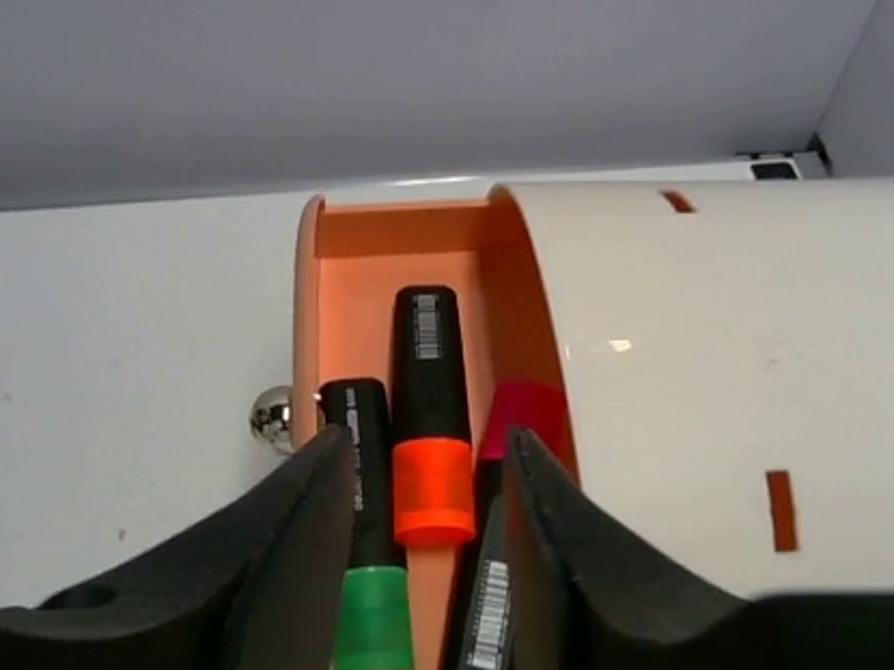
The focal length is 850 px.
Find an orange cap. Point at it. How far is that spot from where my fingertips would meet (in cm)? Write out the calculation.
Where the fingertips would meet: pixel (428, 447), depth ≈ 14.9 cm
Orange cap: pixel (431, 468), depth ≈ 27.9 cm
Forward = object depth - fingertip depth = 27.9 - 14.9 = 13.0 cm
Right of the fingertips ≈ -0.4 cm
Down from the fingertips ≈ 2.1 cm
Total distance = √(forward² + right² + down²) = √(13.0² + (-0.4)² + 2.1²) = 13.2 cm
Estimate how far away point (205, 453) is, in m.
0.492
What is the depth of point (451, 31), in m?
0.583
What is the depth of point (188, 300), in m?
0.553
